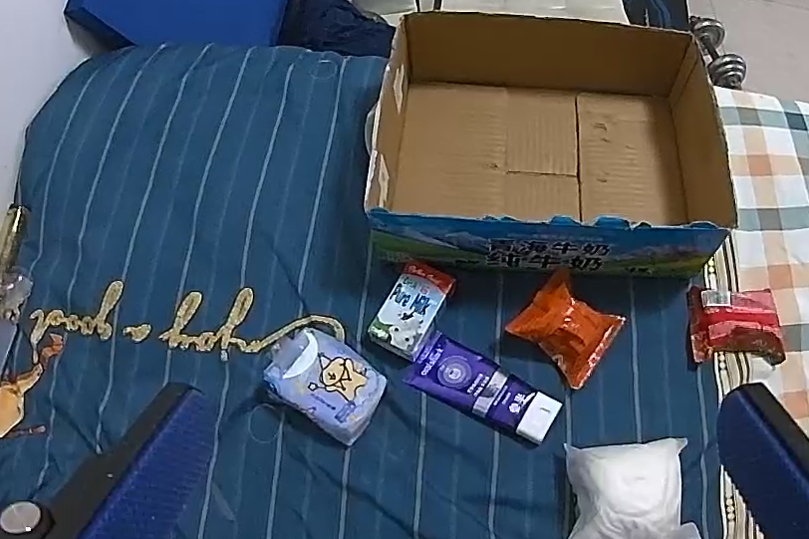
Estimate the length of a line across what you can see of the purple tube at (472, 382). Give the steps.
True size ≈ 14.1 cm
Opposite edges: (415, 354), (552, 422)
Apparent size = √((552 - 415)² + (422 - 354)²) = 153 px
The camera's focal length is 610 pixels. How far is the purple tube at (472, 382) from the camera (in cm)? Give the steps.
Depth = focal length × true size / apparent size = 610 × 14.1 / 153 = 56.2 cm
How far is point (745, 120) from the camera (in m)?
0.715
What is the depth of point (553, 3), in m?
1.256
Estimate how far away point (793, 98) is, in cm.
166.5
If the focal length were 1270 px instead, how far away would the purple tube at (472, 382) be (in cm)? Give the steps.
Depth = focal length × true size / apparent size = 1270 × 14.1 / 153 = 117.0 cm
